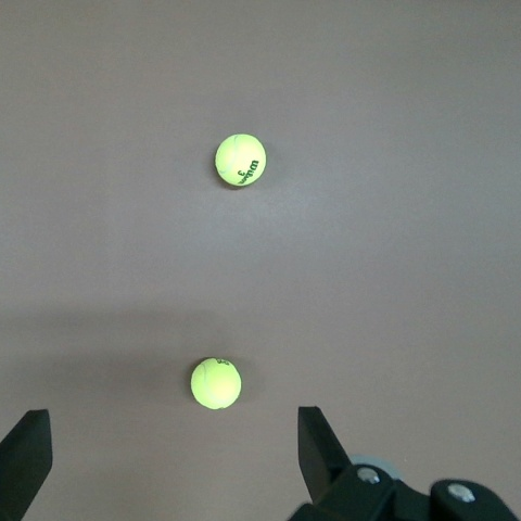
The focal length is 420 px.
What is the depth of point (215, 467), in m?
0.612
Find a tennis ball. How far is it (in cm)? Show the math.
Pixel: (241, 157)
Edges: (240, 135), (240, 186)
Apparent span = 186 - 135 = 51 px
True span ~ 6.6 cm
Depth = focal length * true span / apparent span = 420 * 6.6 / 51 = 54.4 cm
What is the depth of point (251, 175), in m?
0.558
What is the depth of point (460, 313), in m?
0.604
